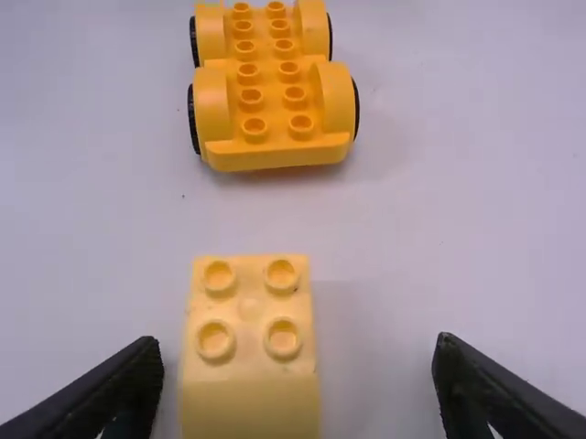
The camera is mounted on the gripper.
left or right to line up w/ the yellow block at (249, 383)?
Left
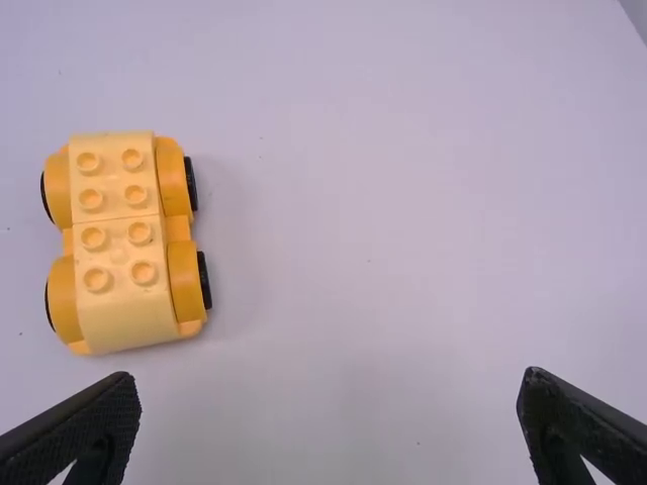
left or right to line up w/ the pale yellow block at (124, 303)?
Left
